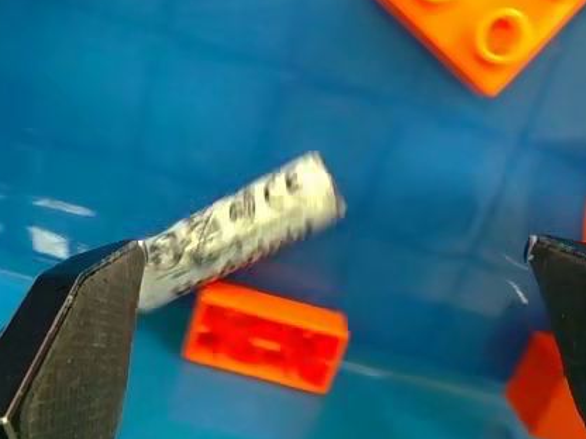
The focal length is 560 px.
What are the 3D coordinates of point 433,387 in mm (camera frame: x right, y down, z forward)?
(34, 41, 137)

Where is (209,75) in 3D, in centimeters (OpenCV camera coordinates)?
(-1.7, -2.9, 11.2)

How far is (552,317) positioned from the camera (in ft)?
0.315

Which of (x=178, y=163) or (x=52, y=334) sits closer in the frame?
(x=52, y=334)

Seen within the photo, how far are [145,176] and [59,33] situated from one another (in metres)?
0.033

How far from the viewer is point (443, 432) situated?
122 millimetres

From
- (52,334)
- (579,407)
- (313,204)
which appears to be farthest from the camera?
(313,204)

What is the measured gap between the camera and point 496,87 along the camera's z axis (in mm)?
109

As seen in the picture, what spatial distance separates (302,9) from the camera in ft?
0.355

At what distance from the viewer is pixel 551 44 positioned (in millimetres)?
114

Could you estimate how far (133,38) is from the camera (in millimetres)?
108

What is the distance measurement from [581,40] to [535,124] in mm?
18

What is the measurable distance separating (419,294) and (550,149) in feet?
0.139

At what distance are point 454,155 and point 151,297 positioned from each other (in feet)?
0.237

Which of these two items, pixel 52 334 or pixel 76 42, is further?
pixel 76 42

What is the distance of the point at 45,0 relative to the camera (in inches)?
4.11

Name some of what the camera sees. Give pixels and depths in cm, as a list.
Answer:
- small orange toy brick (265,338): 12.4 cm

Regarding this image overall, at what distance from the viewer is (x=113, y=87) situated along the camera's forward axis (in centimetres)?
11.1
